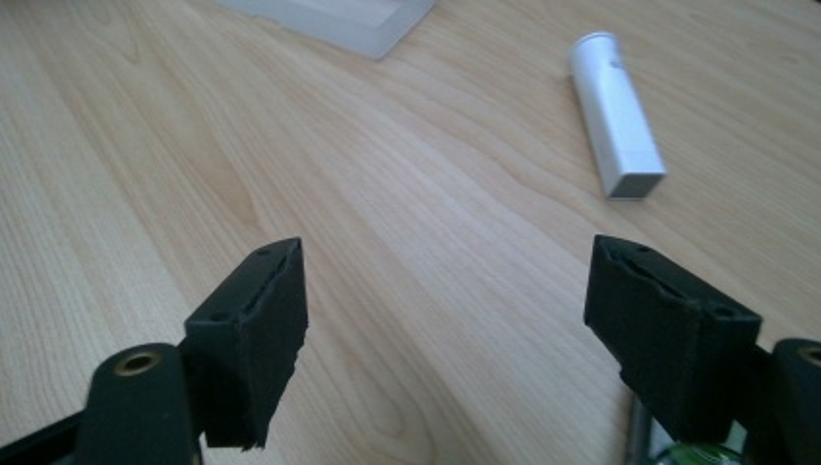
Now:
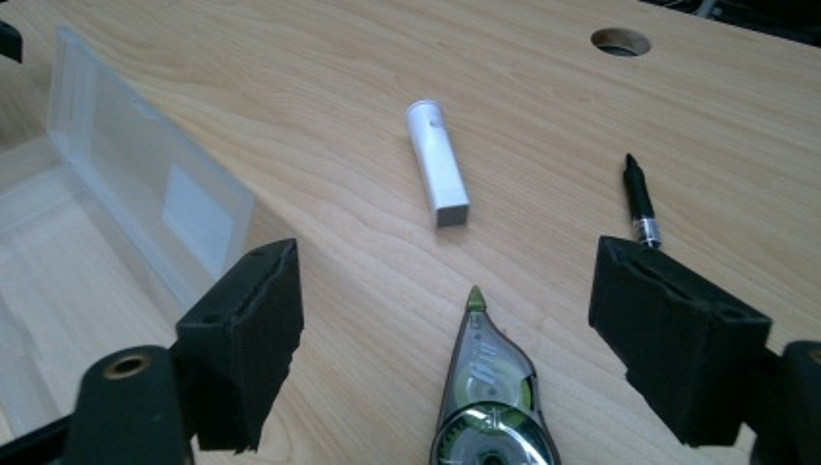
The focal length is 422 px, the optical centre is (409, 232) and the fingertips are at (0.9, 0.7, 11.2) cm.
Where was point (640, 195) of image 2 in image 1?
out of view
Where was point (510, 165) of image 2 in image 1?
[695, 131]
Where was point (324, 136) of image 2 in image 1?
[459, 63]
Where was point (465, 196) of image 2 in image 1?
[659, 163]
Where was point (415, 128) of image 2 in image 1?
[586, 67]
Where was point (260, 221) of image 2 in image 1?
[385, 156]
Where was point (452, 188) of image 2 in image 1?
[639, 150]
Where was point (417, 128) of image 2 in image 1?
[589, 67]
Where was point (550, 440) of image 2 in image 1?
out of view
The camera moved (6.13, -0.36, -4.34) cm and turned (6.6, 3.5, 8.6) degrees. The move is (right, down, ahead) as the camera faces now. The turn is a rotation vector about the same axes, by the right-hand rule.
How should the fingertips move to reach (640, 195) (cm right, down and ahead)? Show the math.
In image 1: out of view, so can't triangulate
Estimated depth ≈ 24.2 cm
Right of the camera = (x - centre x) * depth / focal length = (640 - 409) * 24.2 / 422 = 13.2 cm
Down from the camera = (y - centre y) * depth / focal length = (195 - 232) * 24.2 / 422 = -2.1 cm
From the fingertips = (right, down, depth) - fingertips = (13.2, -2.1, 24.2) - (0.9, 0.7, 11.2) = (12.3, -2.8, 13.0) cm
Is that point where the fingertips would close? no
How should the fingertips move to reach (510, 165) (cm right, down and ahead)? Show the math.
In image 1: (695, 131)
Lens distortion: small
With the camera's turn undone = (695, 131) rotated by (-6.6, -3.5, -8.6) degrees = (639, 147)
Shift in x = 639 - 510 = 129 px
Pixels from centre = 639 - 409 = 230 px
Depth = (focal length * move right - pixels from centre * move ahead) / shift = (422 * 6.13 - 230 * (-4.34)) / 129 = (2586.86 - (-998.2)) / 129 = 3585.06 / 129 = 27.8 cm
Right of the camera = (x - centre x) * depth / focal length = (510 - 409) * 27.8 / 422 = 6.7 cm
Down from the camera = (y - centre y) * depth / focal length = (165 - 232) * 27.8 / 422 = -4.4 cm
From the fingertips = (right, down, depth) - fingertips = (6.7, -4.4, 27.8) - (0.9, 0.7, 11.2) = (5.8, -5.1, 16.6) cm
Is that point where the fingertips would close? no
